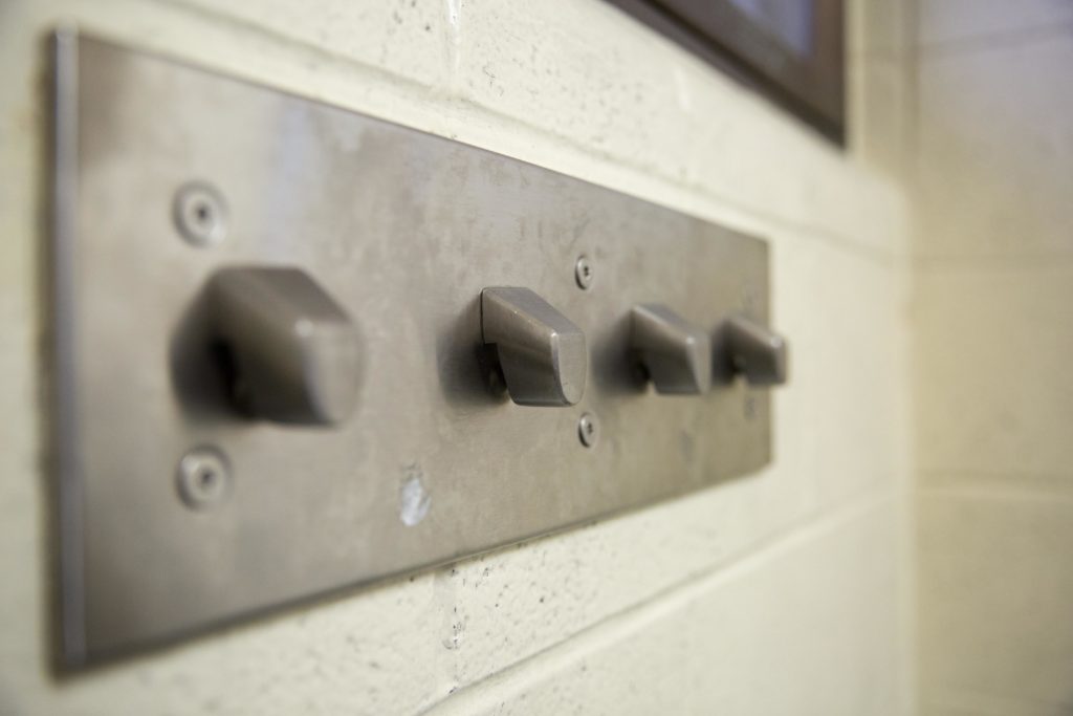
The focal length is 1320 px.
viewer distance to the metal mounting plate seen at (412,347)	462 mm.
